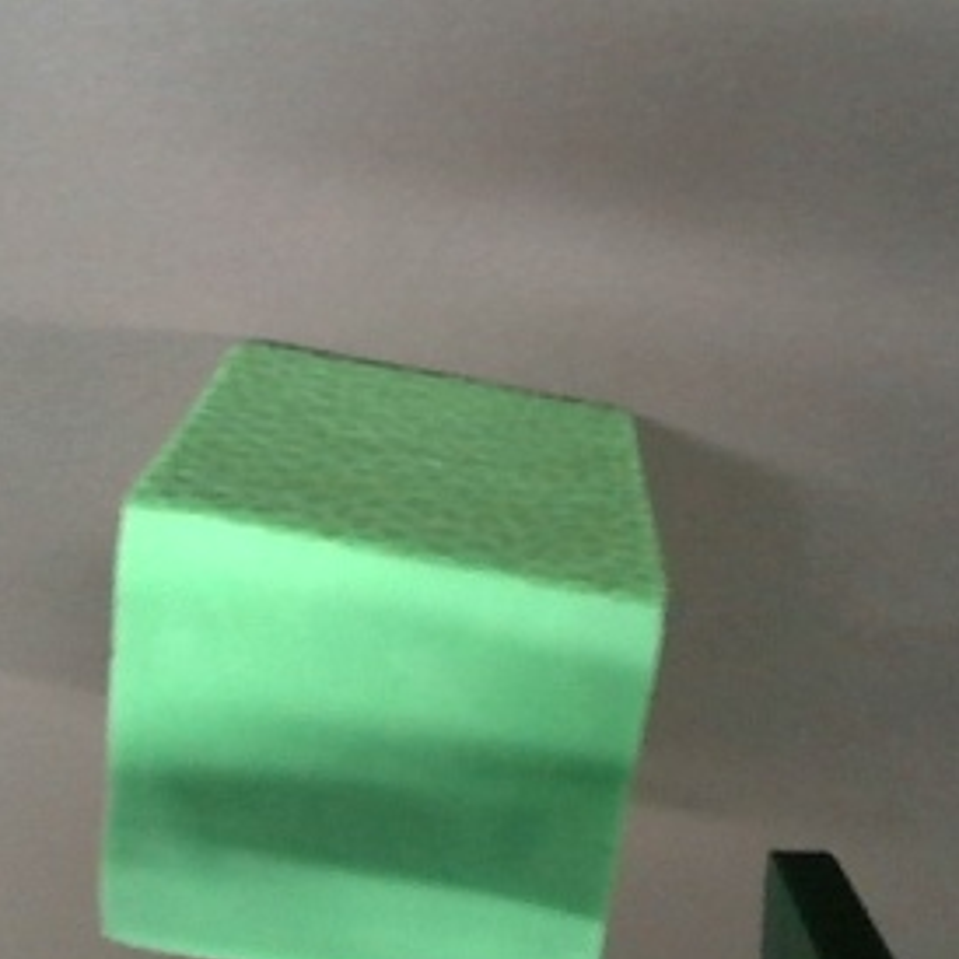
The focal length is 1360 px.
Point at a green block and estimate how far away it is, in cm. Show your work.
Location: (390, 589)
Edge pixels: (117, 629), (643, 726)
Size in pixels = √((643 - 117)² + (726 - 629)²) = 535 px
Real size ≈ 5.9 cm
Distance = focal length × real size / size in pixels = 1360 × 5.9 / 535 = 15.0 cm
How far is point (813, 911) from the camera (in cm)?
13.4
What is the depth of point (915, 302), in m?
0.19
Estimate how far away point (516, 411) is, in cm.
19.3
